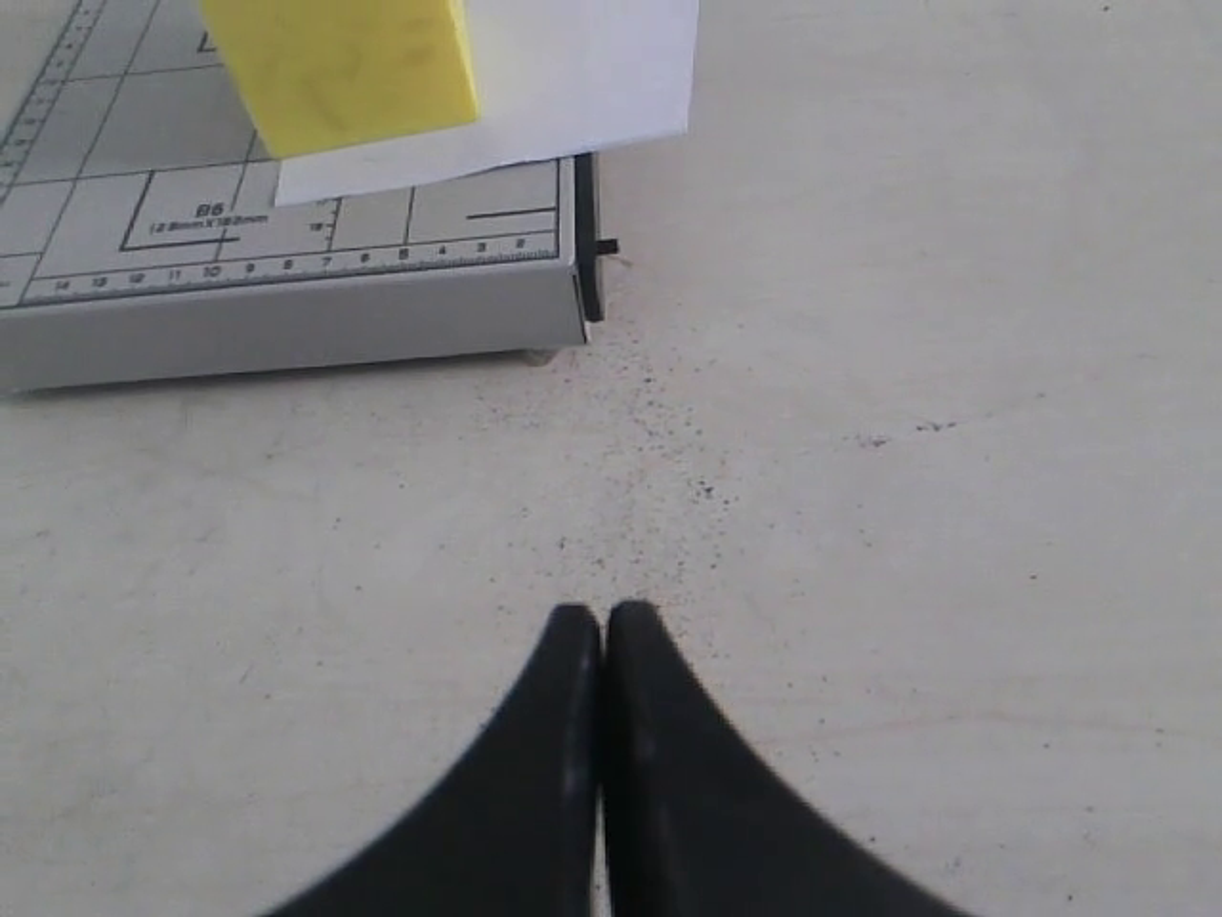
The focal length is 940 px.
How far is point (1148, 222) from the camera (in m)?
0.268
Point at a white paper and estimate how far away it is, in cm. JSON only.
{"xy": [575, 75], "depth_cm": 27.7}
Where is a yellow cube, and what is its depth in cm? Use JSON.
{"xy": [333, 75], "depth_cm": 24.9}
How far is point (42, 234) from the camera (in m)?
0.260
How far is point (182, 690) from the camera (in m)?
0.218
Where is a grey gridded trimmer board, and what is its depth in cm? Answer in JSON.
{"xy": [155, 266], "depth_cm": 24.7}
